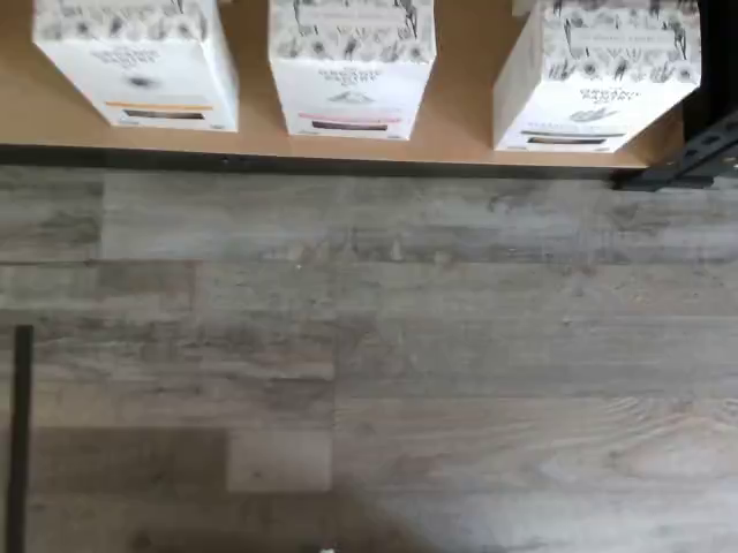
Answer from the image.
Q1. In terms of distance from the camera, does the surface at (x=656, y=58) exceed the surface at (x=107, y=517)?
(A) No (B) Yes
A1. A

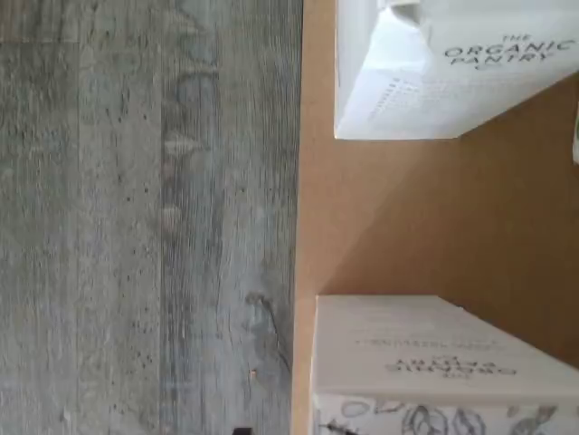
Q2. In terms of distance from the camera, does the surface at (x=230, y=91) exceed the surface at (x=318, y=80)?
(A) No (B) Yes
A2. B

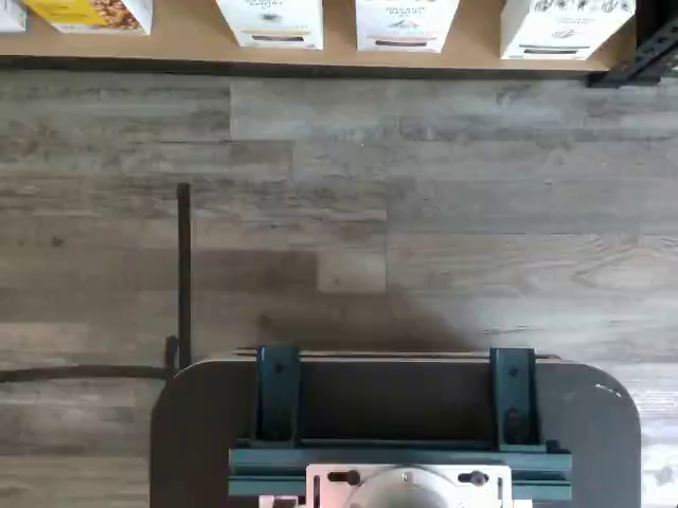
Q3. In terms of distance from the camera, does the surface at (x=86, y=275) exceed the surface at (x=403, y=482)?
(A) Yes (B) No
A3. A

